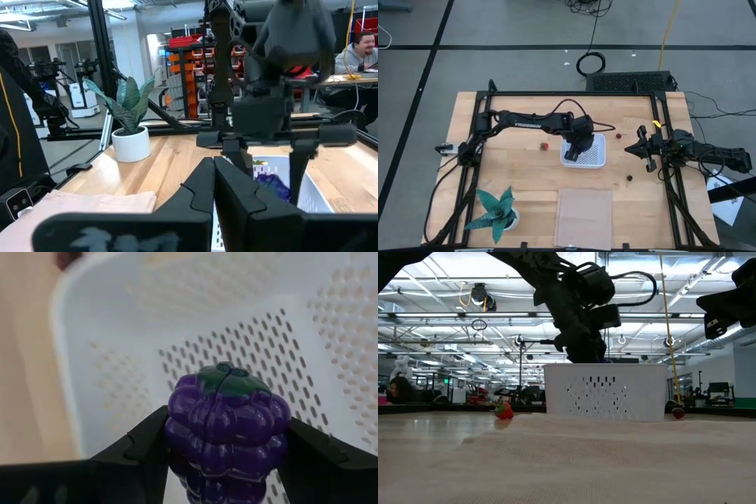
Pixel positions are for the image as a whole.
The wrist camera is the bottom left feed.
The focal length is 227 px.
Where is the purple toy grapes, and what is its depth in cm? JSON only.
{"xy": [225, 424], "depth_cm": 7.3}
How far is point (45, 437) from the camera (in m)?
0.187
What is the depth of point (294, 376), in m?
0.163
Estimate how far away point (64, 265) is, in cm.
18.7
